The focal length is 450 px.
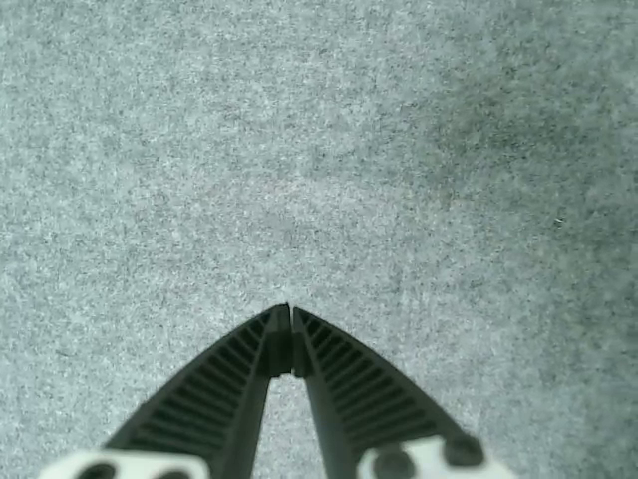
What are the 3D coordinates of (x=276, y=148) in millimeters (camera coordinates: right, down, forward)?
(-24, -55, 269)

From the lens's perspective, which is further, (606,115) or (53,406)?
(53,406)

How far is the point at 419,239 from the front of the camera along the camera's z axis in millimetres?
259

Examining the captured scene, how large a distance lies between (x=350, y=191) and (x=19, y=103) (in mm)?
226

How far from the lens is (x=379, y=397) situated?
92 mm

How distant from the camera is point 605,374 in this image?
248mm

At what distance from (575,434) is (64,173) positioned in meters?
0.347

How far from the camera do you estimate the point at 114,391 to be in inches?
11.76

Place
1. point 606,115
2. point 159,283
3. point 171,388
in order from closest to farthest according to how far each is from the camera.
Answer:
1. point 171,388
2. point 606,115
3. point 159,283

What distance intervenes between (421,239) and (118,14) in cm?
23.1

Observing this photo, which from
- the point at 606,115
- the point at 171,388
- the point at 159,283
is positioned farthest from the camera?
the point at 159,283

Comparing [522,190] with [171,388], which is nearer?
[171,388]

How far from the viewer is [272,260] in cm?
27.4

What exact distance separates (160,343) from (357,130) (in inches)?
7.18

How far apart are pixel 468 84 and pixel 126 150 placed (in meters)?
0.209

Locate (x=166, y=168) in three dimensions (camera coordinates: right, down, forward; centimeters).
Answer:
(-9.4, -4.5, 28.1)

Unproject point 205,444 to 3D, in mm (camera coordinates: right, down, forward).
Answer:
(-20, 37, 82)

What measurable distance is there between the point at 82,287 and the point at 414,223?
218 mm

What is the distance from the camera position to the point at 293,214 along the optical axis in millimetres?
269

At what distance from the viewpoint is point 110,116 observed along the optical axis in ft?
0.935

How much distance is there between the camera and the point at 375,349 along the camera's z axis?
0.268 meters

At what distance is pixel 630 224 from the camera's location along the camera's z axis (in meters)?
0.241

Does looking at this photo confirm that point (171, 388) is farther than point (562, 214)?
No
